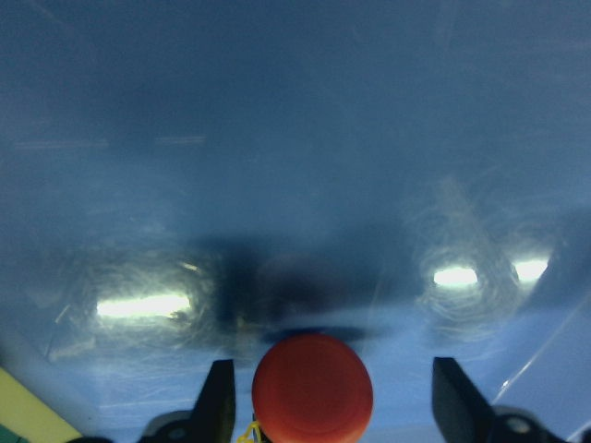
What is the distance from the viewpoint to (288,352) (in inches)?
5.42

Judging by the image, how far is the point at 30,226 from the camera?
0.337ft

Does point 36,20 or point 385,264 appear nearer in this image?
point 36,20

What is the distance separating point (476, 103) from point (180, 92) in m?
0.062

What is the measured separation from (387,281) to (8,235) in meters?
0.104

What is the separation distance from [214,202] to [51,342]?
8.0cm

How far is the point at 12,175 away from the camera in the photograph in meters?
0.092

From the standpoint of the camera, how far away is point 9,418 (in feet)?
0.465

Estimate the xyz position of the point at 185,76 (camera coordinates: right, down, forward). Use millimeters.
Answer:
(-21, -28, 81)

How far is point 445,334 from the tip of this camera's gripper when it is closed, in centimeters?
4.6

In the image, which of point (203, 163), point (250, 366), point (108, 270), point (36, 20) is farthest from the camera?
point (250, 366)

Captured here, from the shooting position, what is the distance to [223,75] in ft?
0.270

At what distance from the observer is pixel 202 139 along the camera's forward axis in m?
0.091

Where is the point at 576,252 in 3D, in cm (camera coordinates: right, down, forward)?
(8.7, 0.9, 13.4)

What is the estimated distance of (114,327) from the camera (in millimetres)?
134

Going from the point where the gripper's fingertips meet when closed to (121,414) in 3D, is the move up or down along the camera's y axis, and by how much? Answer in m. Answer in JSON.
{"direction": "down", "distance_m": 0.022}

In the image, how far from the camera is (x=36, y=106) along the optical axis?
0.082 m

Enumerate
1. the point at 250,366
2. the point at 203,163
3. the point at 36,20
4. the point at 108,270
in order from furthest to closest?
the point at 250,366, the point at 108,270, the point at 203,163, the point at 36,20

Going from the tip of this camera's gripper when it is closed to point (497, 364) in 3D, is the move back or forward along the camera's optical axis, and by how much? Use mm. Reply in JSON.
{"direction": "forward", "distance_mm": 22}

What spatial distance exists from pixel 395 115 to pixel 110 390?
0.144 metres

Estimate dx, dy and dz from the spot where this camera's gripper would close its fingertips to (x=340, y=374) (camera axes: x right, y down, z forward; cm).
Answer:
(0.1, -1.0, -2.6)

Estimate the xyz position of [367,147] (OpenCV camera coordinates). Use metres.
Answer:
(0.016, -0.017, 0.097)

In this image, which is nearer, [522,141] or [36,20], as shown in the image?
[36,20]

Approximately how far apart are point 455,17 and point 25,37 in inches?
3.03

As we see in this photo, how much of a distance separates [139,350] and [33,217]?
63 millimetres

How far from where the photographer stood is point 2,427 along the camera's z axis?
13.8 centimetres

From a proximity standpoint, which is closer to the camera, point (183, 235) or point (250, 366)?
point (183, 235)
